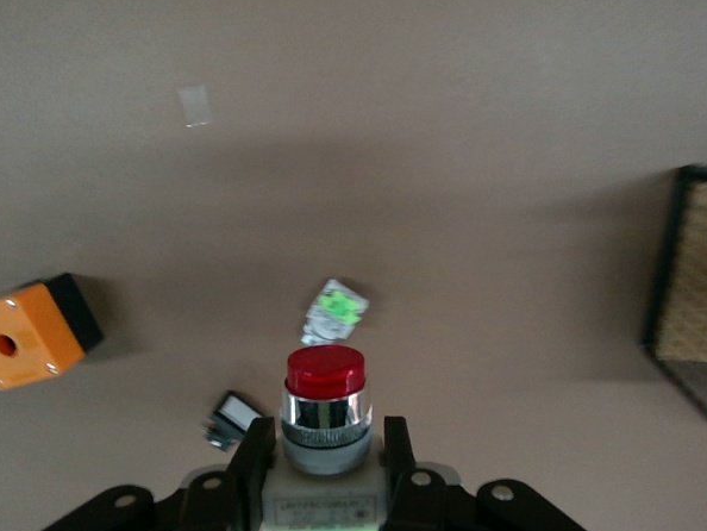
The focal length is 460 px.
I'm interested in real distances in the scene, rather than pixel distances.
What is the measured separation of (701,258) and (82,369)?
0.58m

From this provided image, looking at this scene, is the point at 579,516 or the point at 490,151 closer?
the point at 490,151

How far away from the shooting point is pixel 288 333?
43.6cm

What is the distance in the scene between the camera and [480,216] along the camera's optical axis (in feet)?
1.24

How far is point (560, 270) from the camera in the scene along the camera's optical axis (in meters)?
0.38

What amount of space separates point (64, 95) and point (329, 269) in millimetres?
265

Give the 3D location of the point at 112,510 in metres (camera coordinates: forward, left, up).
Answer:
(0.103, 0.054, -0.055)

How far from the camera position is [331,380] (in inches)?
5.13

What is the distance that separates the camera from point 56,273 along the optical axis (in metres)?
0.45

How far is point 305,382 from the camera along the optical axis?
0.13 m

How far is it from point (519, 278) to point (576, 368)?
0.10 m

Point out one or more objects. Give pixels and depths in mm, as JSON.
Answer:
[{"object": "orange box", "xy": [33, 331], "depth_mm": 392}, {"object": "red button", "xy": [326, 388], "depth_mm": 130}]

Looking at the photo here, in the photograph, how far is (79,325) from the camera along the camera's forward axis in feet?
1.44

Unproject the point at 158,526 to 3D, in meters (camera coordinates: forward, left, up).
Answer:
(0.106, 0.045, -0.061)

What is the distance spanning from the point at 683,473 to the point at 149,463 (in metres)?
0.55

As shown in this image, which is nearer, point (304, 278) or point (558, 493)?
point (304, 278)

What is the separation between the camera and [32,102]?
39.1 cm

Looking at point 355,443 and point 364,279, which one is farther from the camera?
point 364,279
